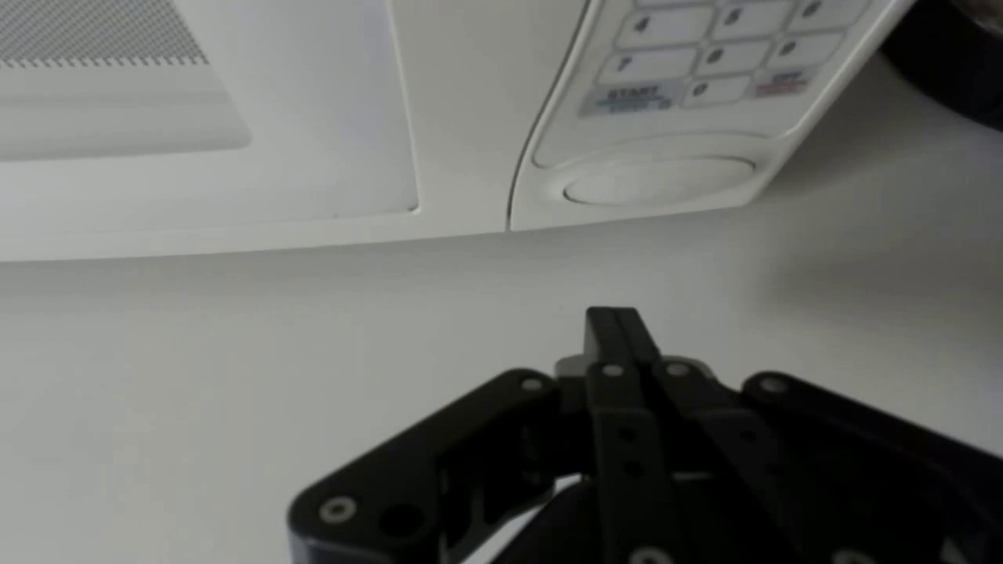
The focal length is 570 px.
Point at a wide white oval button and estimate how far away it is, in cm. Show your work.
Position in the image: (662, 180)
Opposite edges: (563, 191), (751, 175)
Span in pixels = sqrt((751 - 563)^2 + (191 - 175)^2) = 189 px
Physical span ≈ 6.4 cm
Depth = focal length * physical span / span in pixels = 570 * 6.4 / 189 = 19.3 cm
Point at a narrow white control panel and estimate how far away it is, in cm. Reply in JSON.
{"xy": [697, 87], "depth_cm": 15.1}
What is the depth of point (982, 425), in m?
0.212
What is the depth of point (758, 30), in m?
0.136
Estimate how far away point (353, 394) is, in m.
0.211
